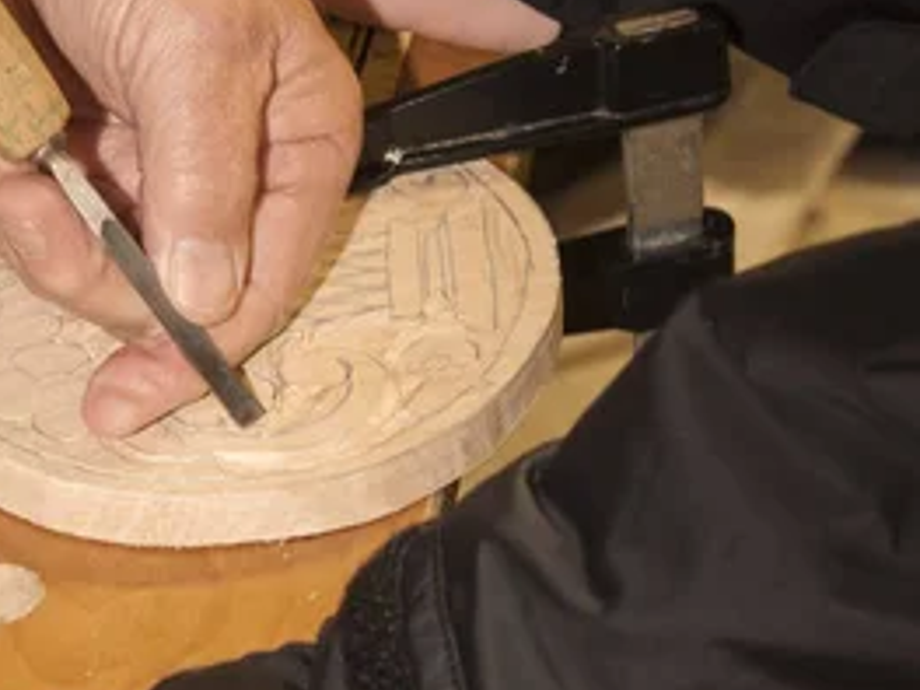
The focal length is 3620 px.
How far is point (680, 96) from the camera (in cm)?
92.1
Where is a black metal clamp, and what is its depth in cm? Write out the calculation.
Location: (589, 106)
Endpoints: (383, 103), (729, 218)
Span in the image = √((729 − 383)² + (218 − 103)²) = 365 px
Real span ≈ 9.3 cm
Depth = focal length × real span / span in the image = 3620 × 9.3 / 365 = 92.2 cm
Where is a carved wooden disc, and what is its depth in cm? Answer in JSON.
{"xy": [327, 383], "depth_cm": 86.1}
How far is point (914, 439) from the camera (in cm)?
72.0
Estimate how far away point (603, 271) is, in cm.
94.1
